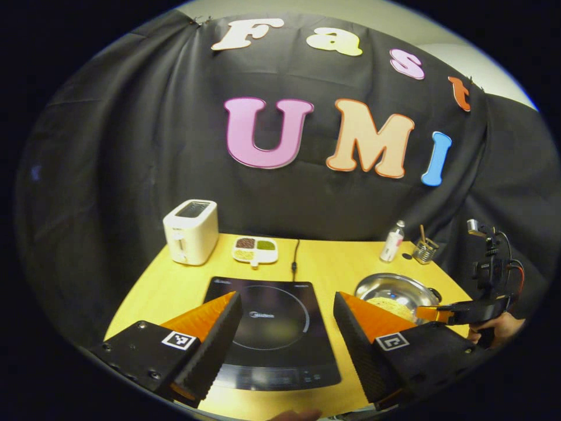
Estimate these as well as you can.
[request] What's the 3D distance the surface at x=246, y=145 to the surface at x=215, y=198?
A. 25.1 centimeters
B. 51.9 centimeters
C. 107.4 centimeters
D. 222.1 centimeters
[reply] A
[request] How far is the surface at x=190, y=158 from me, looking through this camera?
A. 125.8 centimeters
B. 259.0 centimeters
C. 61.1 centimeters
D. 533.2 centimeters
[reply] C
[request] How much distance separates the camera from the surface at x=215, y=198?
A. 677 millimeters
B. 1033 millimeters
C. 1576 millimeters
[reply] A
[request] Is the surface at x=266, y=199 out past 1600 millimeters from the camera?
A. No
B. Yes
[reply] A
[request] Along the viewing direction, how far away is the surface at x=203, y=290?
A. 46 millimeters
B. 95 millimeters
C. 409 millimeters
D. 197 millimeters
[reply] C
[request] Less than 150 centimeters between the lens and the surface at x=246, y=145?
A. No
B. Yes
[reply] B
